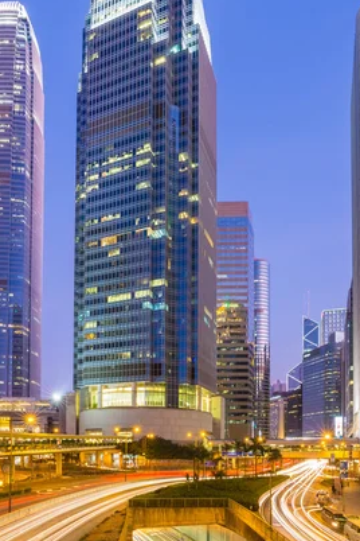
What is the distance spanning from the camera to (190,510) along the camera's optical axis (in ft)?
197

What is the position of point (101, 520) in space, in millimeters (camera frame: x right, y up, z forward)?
(-6466, -20485, 64178)

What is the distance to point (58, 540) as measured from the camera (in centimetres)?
5178

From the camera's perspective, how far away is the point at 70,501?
78219 millimetres

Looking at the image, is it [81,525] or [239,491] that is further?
[239,491]

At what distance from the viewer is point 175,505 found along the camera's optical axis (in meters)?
60.4

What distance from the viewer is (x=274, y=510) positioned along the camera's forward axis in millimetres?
77474

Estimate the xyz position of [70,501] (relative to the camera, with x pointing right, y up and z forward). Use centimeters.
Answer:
(-1098, -2310, 7822)

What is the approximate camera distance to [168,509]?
5978cm

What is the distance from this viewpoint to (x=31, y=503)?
248 ft

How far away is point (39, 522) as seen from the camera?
60.9 meters

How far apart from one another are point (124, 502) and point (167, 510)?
19.9 metres

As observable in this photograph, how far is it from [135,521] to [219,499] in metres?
6.78

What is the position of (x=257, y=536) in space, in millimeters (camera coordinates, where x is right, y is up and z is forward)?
(4594, -15793, 46597)

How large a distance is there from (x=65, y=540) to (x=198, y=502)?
41.6ft

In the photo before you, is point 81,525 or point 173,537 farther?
point 173,537

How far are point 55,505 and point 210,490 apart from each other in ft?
48.9

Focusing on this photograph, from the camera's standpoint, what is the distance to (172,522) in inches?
2346

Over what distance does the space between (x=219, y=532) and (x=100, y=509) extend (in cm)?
1476

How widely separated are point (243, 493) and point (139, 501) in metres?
17.7
